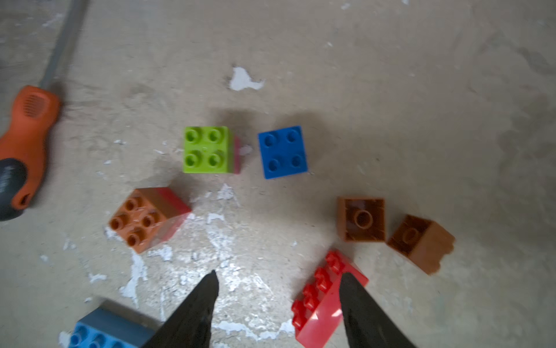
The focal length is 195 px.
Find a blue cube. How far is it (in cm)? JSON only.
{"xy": [283, 152], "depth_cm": 13.8}
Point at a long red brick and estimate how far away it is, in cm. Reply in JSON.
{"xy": [319, 319], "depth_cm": 14.0}
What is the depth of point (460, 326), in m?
0.166
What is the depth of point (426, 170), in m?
0.172
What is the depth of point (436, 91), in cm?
17.5
